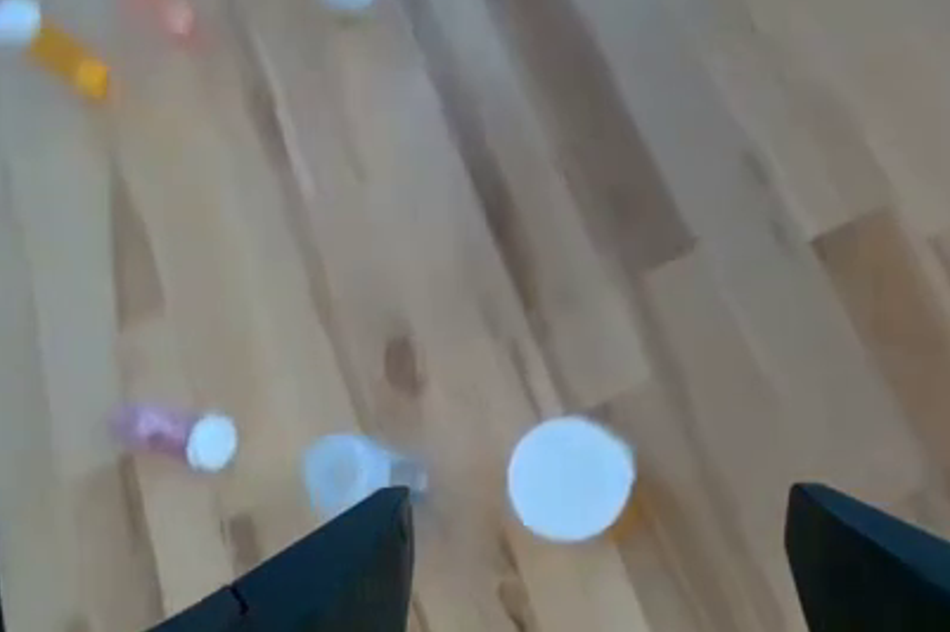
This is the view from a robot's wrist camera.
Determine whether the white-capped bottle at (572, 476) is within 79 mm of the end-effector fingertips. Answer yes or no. No.
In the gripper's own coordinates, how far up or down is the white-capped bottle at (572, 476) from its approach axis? Down by 74 mm.
